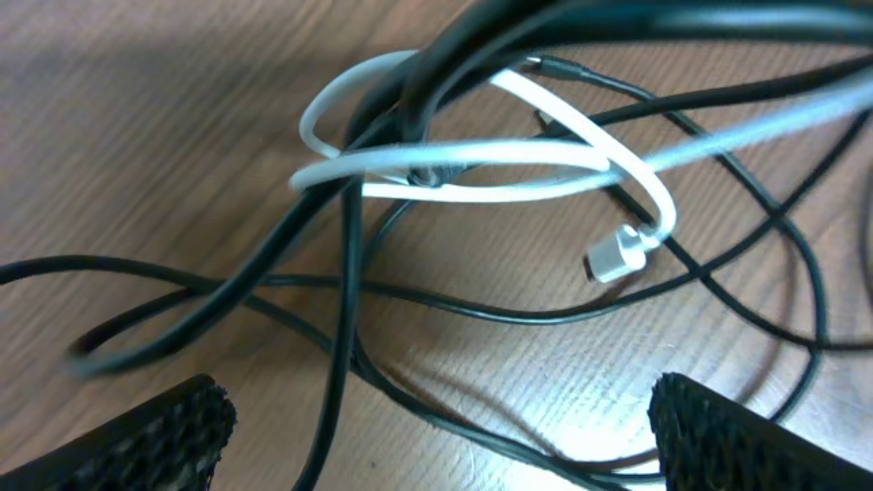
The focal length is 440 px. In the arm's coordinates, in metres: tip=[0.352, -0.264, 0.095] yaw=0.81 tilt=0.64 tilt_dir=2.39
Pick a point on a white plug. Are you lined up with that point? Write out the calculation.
White plug: at (617, 254)
Spot straight below the gripper: (439, 365)
Gap right in the image ≈ 0.077 m
Gap up in the image ≈ 0.048 m
Image right, in the arm's axes = (cos(yaw), sin(yaw)) = (cos(0.81), sin(0.81)) = (0.689, 0.724)
Image up, in the arm's axes = (-sin(yaw), cos(yaw)) = (-0.724, 0.689)
Move = gap right * image right + gap up * image up = 0.077 * (0.689, 0.724) + 0.048 * (-0.724, 0.689) = (0.018, 0.089) m
New position = tip + move = (0.352, -0.264) + (0.018, 0.089) = (0.370, -0.175) m
Length of the move = sqrt(0.018^2 + 0.089^2) = 0.091 m
Lined up (within 0.02 m)? 0.091 >= 0.02, so no
